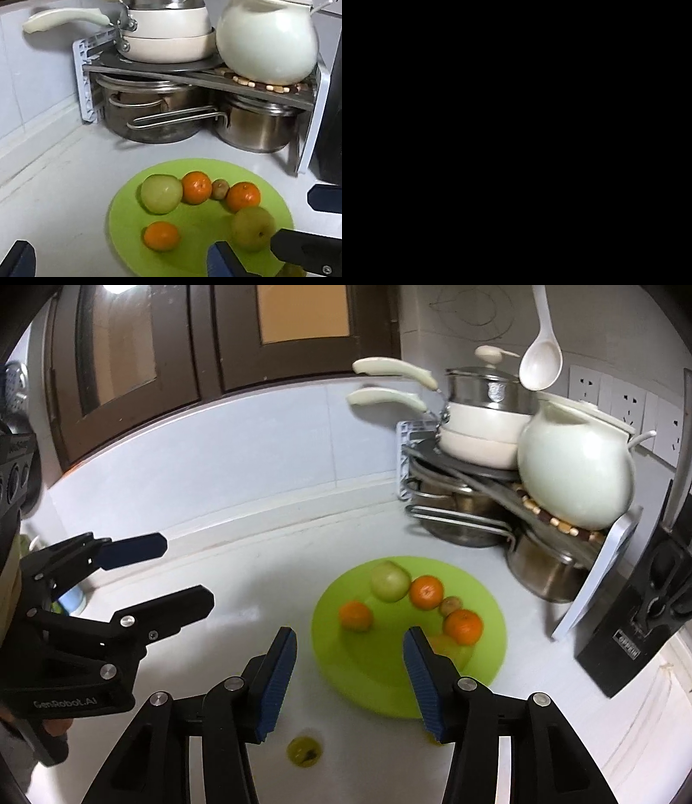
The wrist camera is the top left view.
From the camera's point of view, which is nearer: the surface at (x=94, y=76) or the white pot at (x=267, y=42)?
The white pot at (x=267, y=42) is nearer.
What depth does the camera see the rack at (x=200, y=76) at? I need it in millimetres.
It's roughly 429 mm from the lens.
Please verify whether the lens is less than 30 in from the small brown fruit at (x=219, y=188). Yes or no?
yes
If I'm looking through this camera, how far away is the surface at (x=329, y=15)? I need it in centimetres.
47.0 cm or so.
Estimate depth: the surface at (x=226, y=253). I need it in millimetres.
It's about 104 mm away.
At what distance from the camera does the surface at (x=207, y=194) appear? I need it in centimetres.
It's 36.0 cm away.
